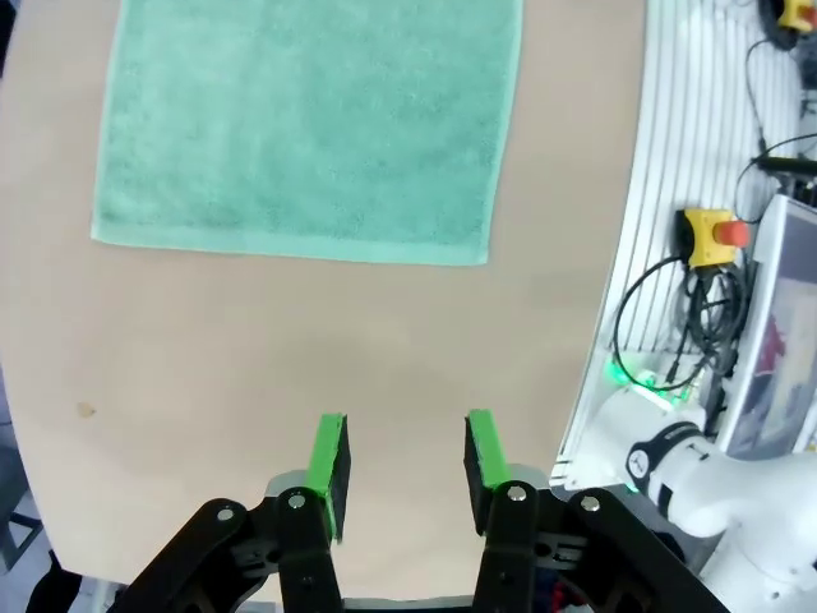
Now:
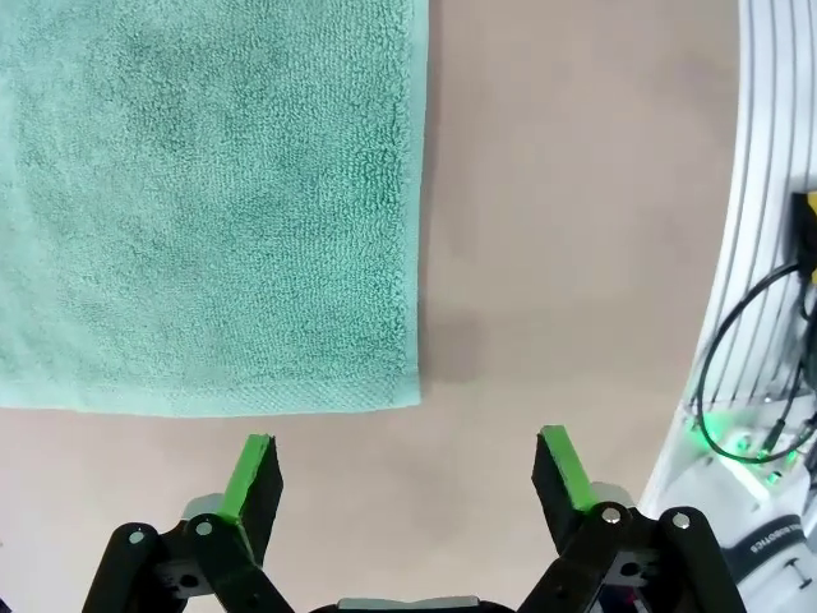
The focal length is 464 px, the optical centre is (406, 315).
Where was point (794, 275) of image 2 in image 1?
[679, 263]
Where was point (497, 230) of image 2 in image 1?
[527, 184]
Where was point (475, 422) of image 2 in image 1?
[509, 278]
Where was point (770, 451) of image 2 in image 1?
[671, 383]
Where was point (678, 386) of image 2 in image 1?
[604, 278]
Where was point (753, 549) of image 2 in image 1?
[666, 437]
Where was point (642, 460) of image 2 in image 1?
[588, 322]
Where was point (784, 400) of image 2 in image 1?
[677, 352]
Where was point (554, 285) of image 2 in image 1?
[548, 212]
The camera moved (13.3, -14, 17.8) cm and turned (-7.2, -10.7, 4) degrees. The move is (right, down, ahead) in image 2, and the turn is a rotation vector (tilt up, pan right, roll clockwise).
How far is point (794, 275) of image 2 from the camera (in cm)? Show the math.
In image 1: (679, 263)
Lens distortion: too large to triangulate
Estimated depth ≈ 33.3 cm
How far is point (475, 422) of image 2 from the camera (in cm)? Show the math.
In image 1: (509, 278)
Lens distortion: small
With the camera's turn undone = (509, 278) rotated by (7.2, 10.7, -4) degrees = (603, 203)
Parallax in y = 203 − 422 = -219 px
Pixels from centre = 203 − 315 = -112 px
Depth = (focal length × move down − pixels from centre × move ahead) ÷ parallax = (464 × (-14) − (-112) × 17.8) ÷ (-219) = (-6496 − (-1993.6)) ÷ (-219) = -4502.4 ÷ (-219) = 20.6 cm
